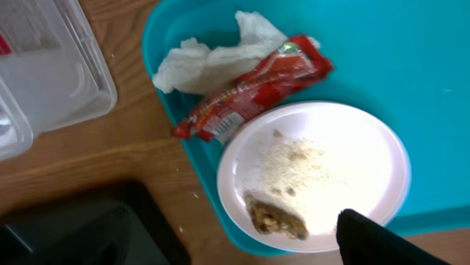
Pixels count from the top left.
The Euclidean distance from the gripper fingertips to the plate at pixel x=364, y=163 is 19.3 centimeters.
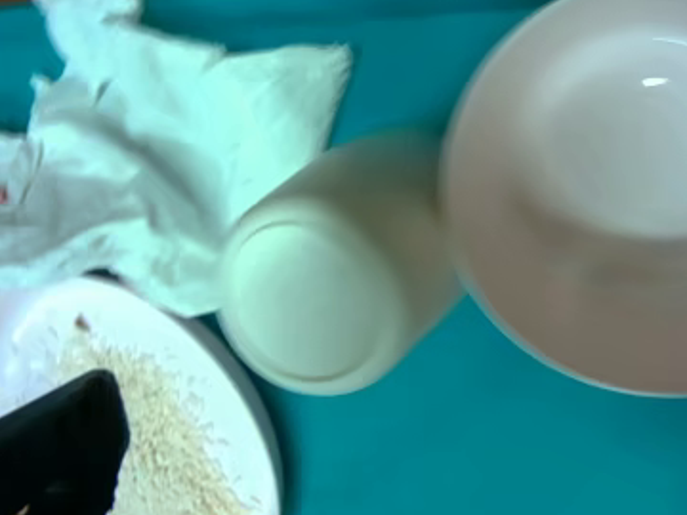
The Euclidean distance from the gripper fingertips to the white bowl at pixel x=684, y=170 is 14.9 centimeters.
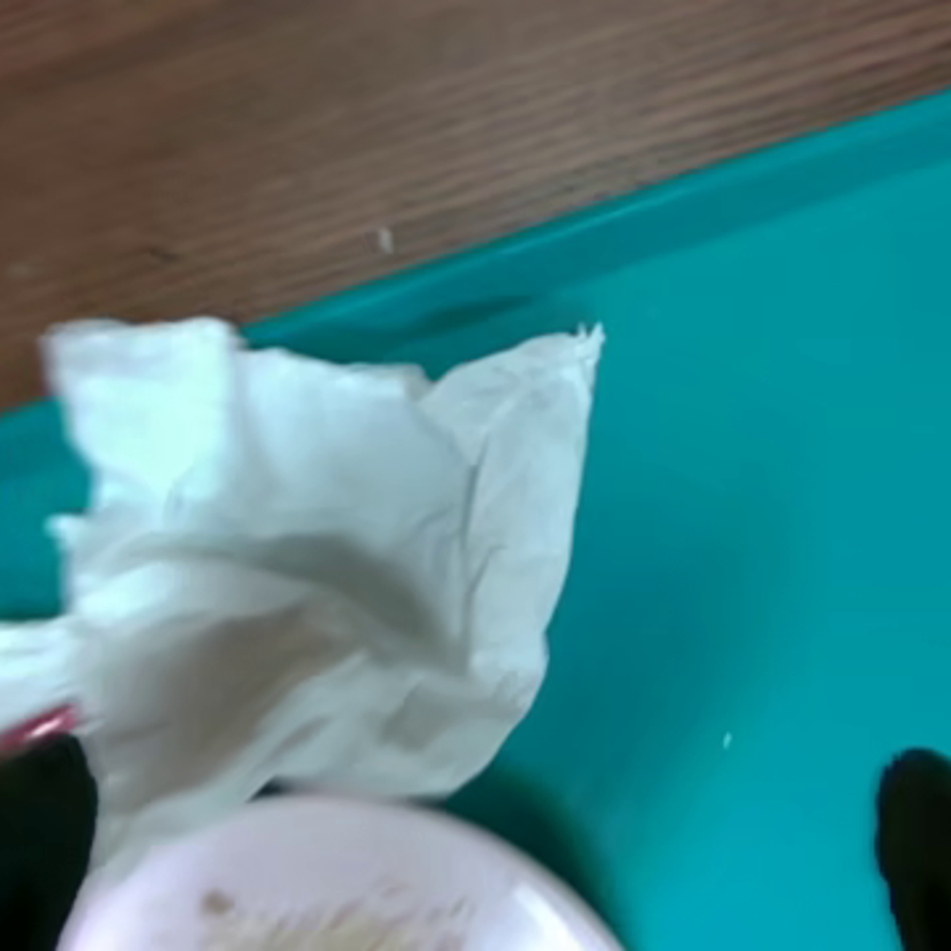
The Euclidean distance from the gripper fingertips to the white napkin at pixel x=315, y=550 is 13.4 centimeters.
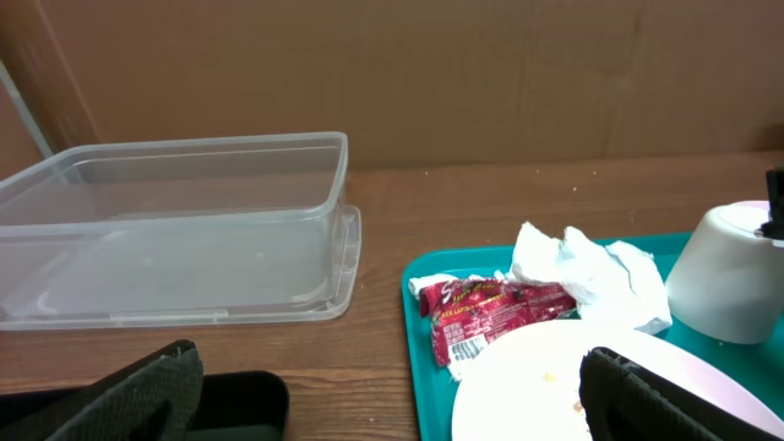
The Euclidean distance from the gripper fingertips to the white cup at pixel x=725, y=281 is 30.2 centimeters.
